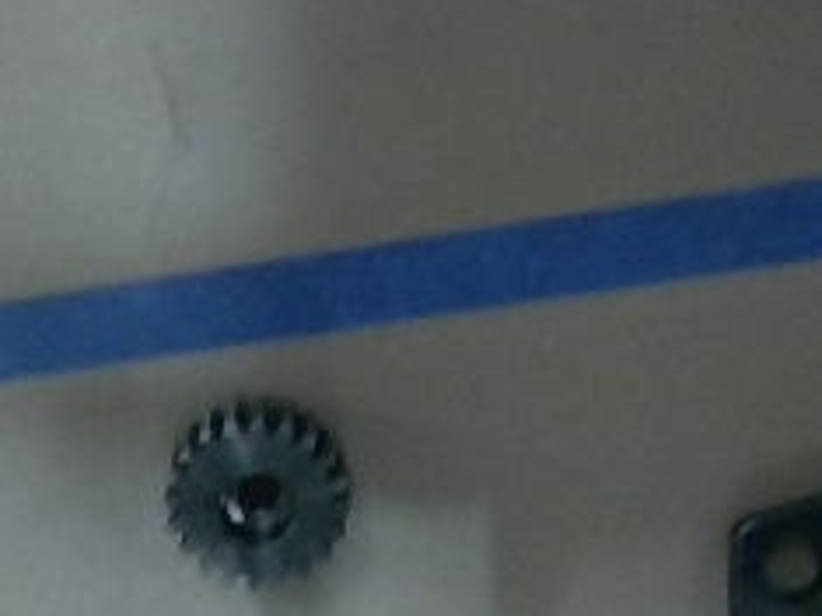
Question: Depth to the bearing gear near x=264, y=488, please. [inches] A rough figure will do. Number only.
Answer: 7

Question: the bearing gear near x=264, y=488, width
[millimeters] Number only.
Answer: 21

